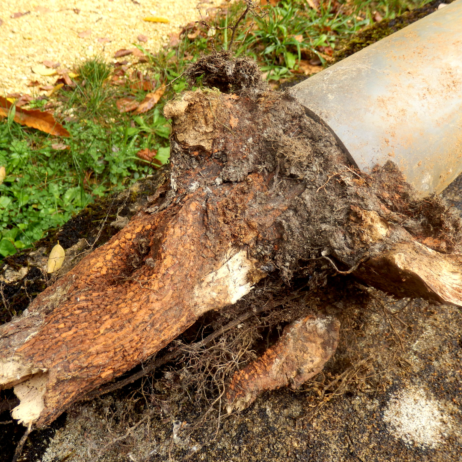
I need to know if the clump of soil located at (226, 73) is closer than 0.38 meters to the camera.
No
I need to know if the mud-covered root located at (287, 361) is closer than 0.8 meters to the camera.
Yes
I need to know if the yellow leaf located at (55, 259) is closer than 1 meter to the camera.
Yes
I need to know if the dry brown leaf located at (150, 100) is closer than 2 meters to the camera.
Yes
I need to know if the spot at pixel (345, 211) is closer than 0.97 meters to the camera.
Yes
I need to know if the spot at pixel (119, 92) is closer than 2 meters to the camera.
Yes
